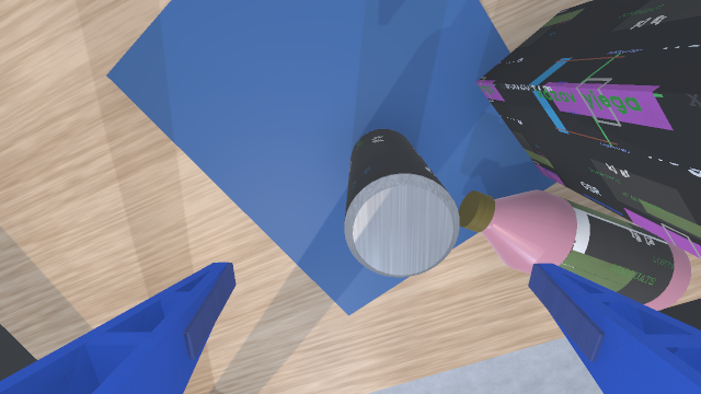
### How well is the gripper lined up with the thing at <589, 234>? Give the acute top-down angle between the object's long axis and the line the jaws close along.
20 deg

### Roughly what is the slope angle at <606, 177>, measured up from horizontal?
90 deg

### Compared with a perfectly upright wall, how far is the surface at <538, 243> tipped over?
58 deg

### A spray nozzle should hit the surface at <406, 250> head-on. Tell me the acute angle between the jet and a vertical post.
0 deg

